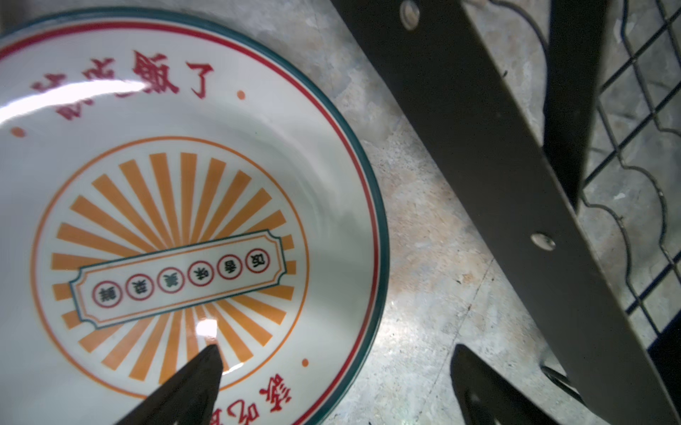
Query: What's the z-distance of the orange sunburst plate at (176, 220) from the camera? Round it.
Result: 12 cm.
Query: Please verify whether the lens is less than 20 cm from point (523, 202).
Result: Yes.
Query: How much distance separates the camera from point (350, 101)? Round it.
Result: 14 cm.
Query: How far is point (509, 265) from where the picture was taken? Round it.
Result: 13 cm.
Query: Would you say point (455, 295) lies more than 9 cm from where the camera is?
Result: Yes.
